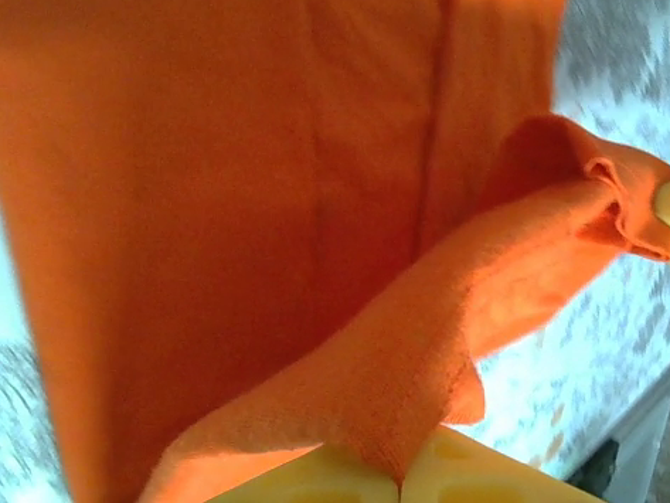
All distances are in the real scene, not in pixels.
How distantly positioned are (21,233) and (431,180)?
15.0 cm

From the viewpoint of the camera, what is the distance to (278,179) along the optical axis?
188mm

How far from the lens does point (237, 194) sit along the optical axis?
18.0 centimetres

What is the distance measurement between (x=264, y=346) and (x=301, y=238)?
0.042 m

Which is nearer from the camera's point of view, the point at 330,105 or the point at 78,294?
the point at 78,294

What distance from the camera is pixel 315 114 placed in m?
0.190

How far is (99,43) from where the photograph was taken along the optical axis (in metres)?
0.141

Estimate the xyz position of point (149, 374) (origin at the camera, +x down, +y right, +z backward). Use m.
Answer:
(0.039, -0.059, -0.182)

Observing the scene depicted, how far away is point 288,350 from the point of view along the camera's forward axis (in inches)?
8.39

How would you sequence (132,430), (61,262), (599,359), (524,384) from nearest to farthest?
(61,262) → (132,430) → (524,384) → (599,359)

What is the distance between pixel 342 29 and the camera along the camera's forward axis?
18.7 cm

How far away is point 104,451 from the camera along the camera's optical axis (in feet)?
0.589

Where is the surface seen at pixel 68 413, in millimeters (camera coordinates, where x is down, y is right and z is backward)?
(48, -78, -170)

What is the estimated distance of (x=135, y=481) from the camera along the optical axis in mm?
189

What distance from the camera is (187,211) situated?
0.561ft

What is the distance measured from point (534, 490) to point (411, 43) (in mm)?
180

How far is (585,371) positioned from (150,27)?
434 millimetres

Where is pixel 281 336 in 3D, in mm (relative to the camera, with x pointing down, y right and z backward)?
(32, -20, -209)

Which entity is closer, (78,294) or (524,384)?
(78,294)

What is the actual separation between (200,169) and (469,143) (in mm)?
127

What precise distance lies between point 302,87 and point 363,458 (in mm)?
135

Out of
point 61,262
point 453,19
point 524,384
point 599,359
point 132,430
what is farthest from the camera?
point 599,359

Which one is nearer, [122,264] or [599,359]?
[122,264]
